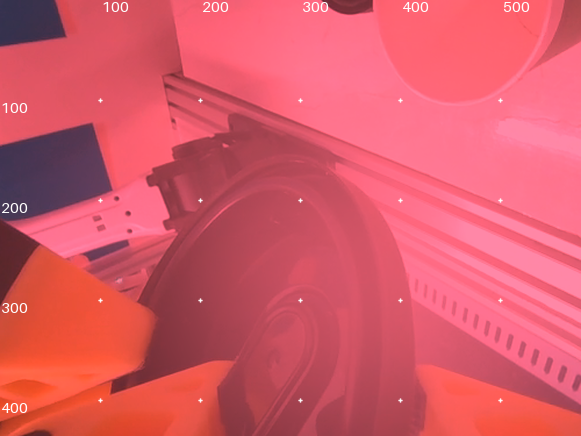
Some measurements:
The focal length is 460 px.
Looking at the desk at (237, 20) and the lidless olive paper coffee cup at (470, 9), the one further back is the desk.
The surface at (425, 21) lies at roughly 0.232 meters from the camera.
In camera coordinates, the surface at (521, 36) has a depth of 0.266 meters.
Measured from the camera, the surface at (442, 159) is 0.357 meters away.
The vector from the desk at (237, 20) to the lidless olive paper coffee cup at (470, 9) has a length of 0.333 meters.
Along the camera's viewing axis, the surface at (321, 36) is 0.419 meters out.
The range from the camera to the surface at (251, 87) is 0.547 meters.
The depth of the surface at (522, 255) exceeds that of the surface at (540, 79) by 0.057 meters.
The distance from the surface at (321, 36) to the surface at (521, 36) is 0.197 meters.
